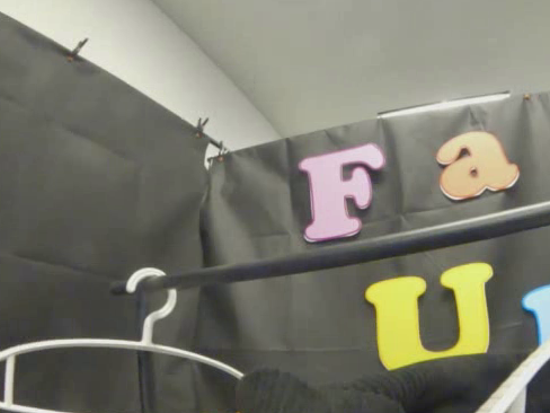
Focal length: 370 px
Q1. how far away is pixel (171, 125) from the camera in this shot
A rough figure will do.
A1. Around 130 cm.

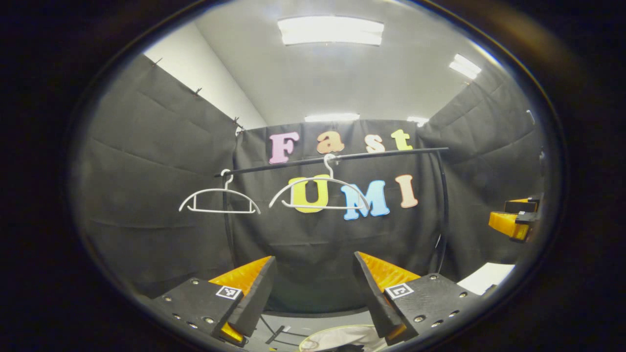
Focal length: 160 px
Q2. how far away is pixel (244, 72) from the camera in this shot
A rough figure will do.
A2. Around 173 cm.

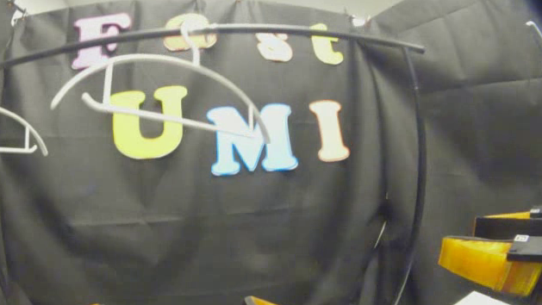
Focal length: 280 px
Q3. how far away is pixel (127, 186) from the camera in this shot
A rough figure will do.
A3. Around 86 cm.

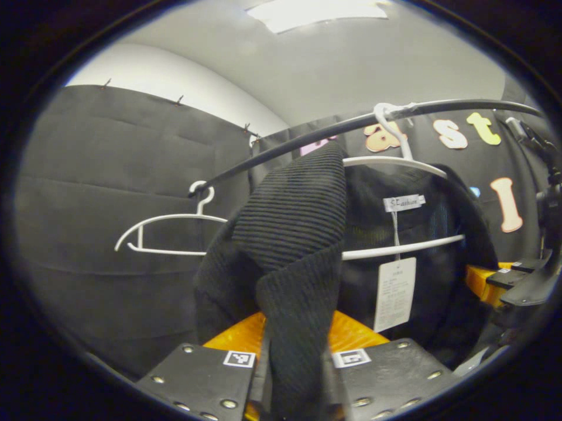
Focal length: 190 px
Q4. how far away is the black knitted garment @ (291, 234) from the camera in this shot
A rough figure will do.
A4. Around 9 cm.

